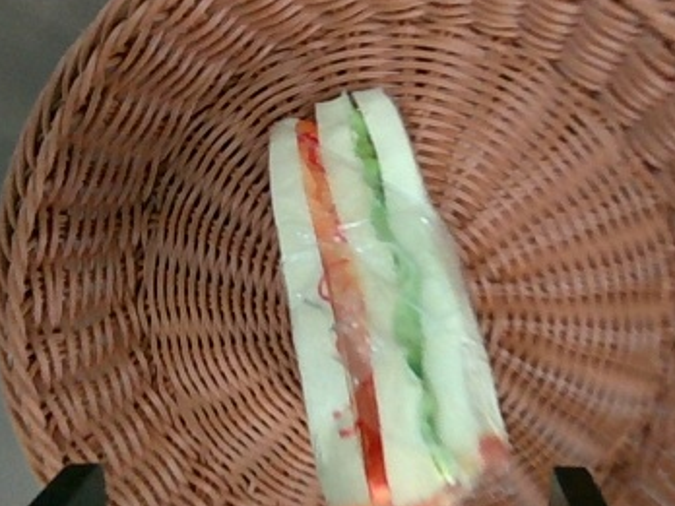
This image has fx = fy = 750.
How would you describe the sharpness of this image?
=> Somewhat soft and blurry
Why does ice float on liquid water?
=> Ice floats because it is less dense than liquid water.
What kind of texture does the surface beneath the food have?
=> A woven texture
depth from camera for the round orange-brown wicker basket @ x=152, y=132
(Unit: inches)
=> 11.7 inches
I want to know how far the plastic-wrapped triangular sandwich @ x=381, y=324 is from the round orange-brown wicker basket @ x=152, y=132. (Unit: inches)
=> 5.2 inches
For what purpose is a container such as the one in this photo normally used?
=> Holding or carrying items
If you stretched a string from the point at x=288, y=400 straight to the point at x=113, y=371, how long would it be? (Unit: inches)
=> 2.8 inches
